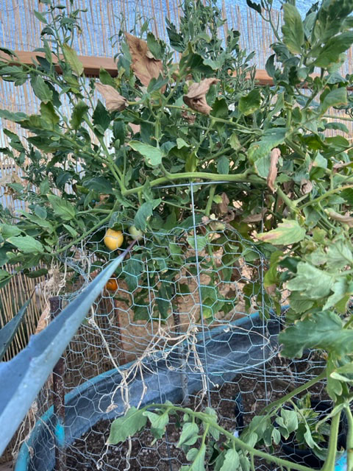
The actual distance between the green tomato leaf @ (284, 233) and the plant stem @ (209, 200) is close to 22.8 cm.
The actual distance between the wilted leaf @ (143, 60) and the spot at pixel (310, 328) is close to 43.6 cm.
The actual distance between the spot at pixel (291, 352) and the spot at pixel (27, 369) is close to 29.6 cm.
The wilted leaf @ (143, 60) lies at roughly 76.7 cm from the camera.
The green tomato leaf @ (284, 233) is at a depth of 68.6 cm.
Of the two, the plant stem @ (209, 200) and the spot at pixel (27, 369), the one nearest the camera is the spot at pixel (27, 369).
